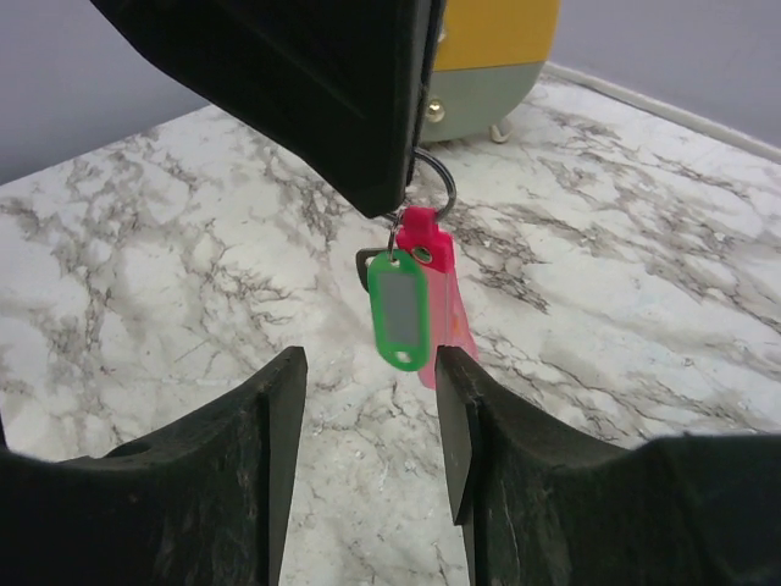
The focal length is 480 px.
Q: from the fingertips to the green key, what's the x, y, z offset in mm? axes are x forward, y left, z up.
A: (15, -8, 23)
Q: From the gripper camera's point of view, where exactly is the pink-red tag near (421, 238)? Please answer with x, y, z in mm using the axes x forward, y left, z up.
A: (153, -9, 18)
